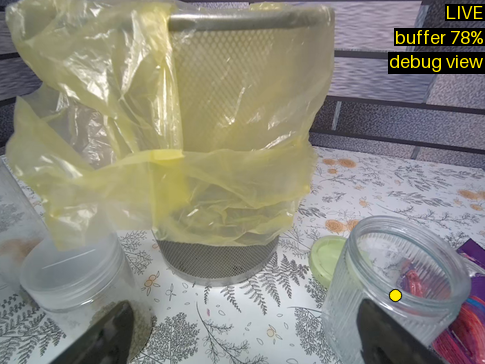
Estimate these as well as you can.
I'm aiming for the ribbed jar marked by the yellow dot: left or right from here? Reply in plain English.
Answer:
With the gripper as reference, the ribbed jar marked by the yellow dot sits to the right.
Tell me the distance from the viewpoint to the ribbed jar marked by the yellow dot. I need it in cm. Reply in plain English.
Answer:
The distance between the camera and the ribbed jar marked by the yellow dot comes out to 15.4 cm.
